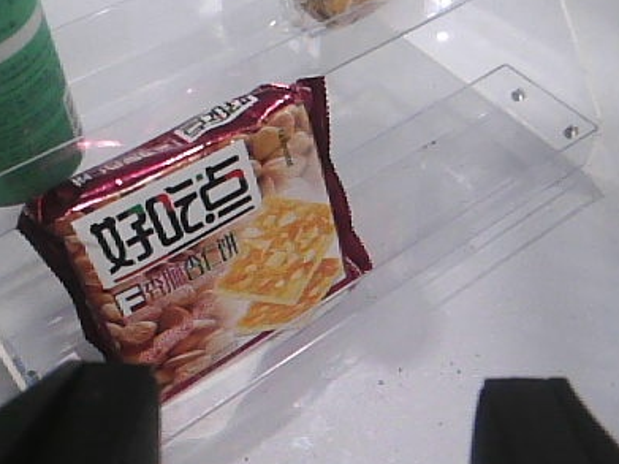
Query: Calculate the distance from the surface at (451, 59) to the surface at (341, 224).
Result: approx 22.4 centimetres
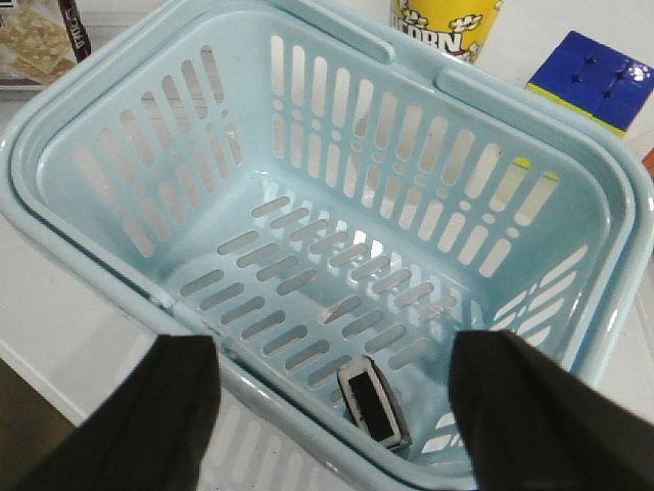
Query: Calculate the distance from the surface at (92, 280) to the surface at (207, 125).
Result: approx 19.3 centimetres
